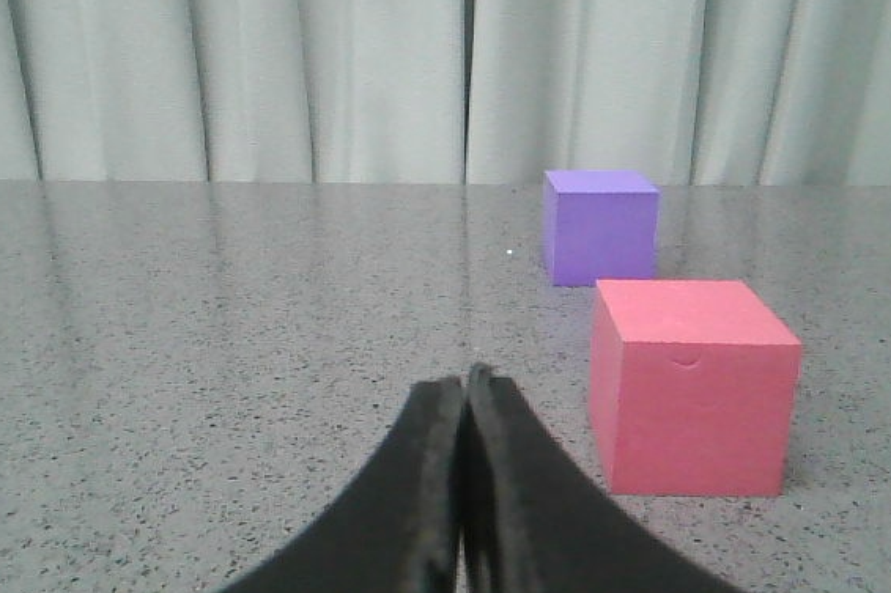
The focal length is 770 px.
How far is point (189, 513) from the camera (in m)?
0.264
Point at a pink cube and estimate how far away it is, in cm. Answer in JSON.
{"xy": [693, 360], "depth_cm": 25.7}
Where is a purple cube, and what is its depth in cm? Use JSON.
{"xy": [598, 214], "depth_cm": 45.6}
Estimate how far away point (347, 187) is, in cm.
70.8
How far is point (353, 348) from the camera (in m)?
0.386
